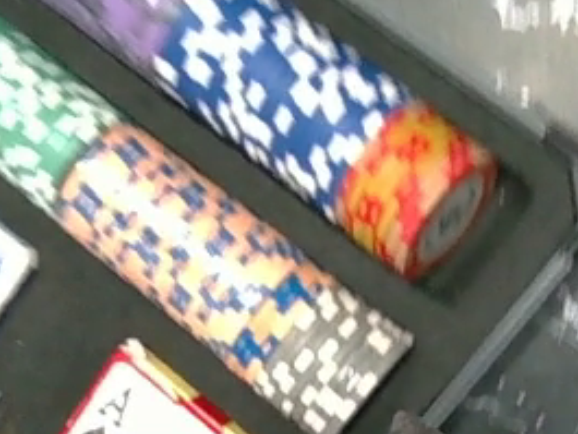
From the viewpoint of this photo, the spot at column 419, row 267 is 10.4 inches away.
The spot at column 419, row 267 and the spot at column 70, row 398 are 4.5 inches apart.
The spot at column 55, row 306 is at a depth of 11.4 inches.
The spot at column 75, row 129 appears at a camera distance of 10.7 inches.
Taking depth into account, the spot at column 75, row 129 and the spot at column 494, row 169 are 4.6 inches apart.
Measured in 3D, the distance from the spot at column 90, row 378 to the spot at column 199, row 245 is 2.4 inches.
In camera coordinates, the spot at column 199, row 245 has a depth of 10.2 inches.
